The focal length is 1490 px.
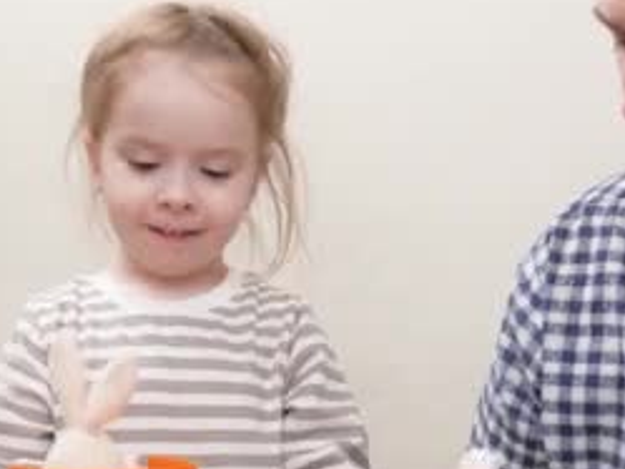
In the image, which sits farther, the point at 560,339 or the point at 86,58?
the point at 86,58

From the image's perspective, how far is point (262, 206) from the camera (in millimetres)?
1294

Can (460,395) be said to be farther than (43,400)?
Yes

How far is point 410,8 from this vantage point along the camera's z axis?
1249 millimetres

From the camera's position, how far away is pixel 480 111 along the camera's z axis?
1.24 metres

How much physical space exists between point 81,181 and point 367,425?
343mm

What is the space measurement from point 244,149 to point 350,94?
21cm

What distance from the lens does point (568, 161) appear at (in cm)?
122

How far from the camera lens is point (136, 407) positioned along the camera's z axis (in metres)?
1.05

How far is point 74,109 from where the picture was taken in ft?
4.44

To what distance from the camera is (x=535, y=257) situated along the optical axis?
1.04 meters

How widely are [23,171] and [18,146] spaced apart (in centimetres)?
2

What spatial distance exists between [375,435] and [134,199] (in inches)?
13.9

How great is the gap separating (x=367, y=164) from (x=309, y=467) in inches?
12.3

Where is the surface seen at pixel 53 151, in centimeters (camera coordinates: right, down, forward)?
(-24, -8, 136)

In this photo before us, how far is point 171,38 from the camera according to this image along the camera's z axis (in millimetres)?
1089

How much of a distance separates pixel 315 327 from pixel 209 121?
0.59 feet

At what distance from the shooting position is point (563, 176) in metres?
1.22

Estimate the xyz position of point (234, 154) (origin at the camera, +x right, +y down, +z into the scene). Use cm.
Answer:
(-6, -6, 108)

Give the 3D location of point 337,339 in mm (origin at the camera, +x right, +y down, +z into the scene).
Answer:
(22, 92, 1290)
